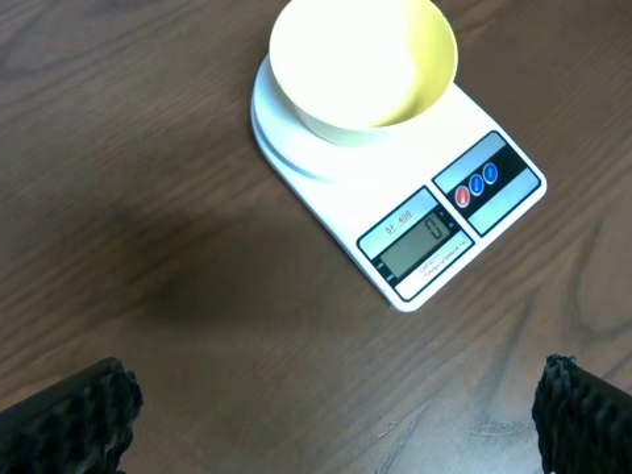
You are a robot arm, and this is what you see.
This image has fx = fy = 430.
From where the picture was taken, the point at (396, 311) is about 29.8 cm away.
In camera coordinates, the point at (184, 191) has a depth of 33.3 cm.
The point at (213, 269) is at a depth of 31.3 cm.
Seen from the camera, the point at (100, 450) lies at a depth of 8.5 cm.
